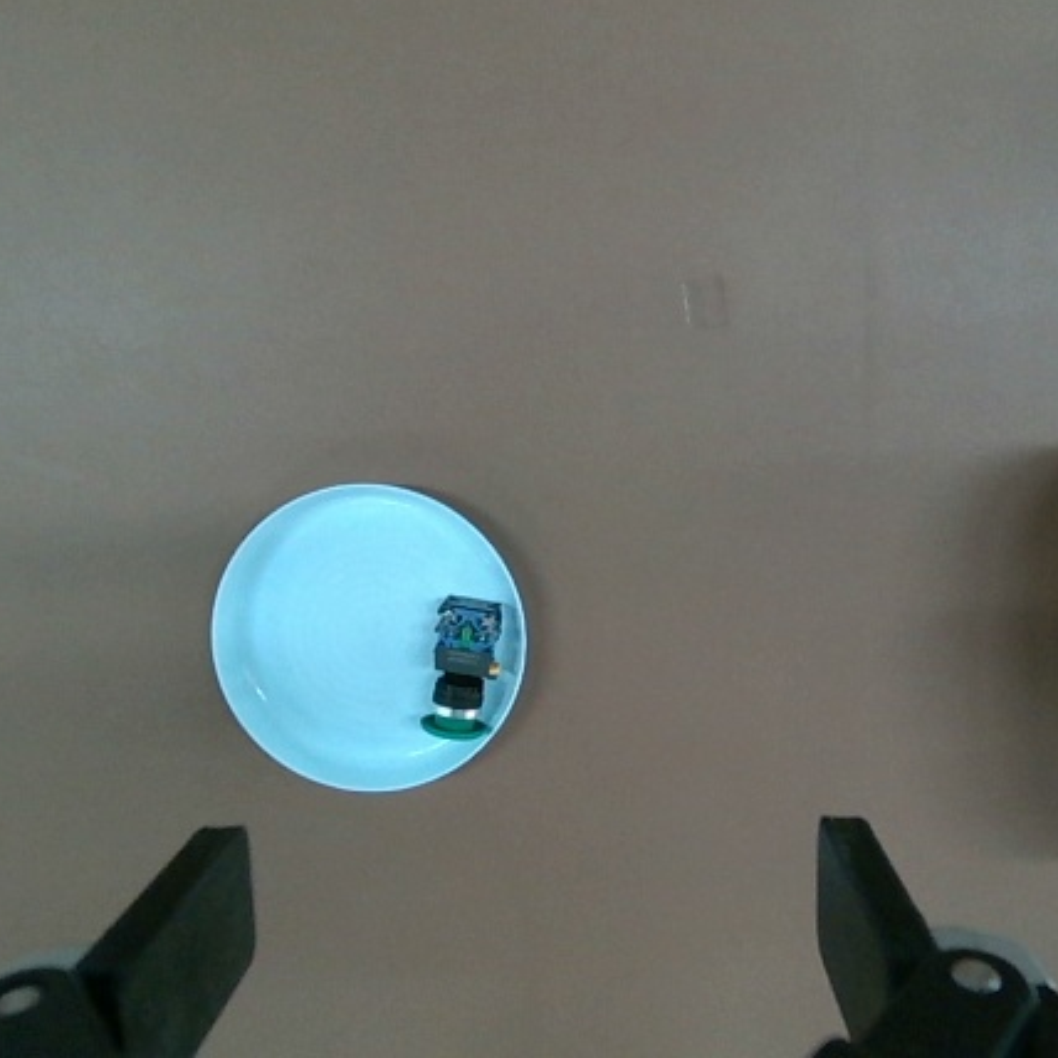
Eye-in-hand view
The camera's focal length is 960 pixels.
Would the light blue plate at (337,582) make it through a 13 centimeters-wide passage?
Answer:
No.
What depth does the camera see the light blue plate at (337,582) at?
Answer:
57.1 centimeters.
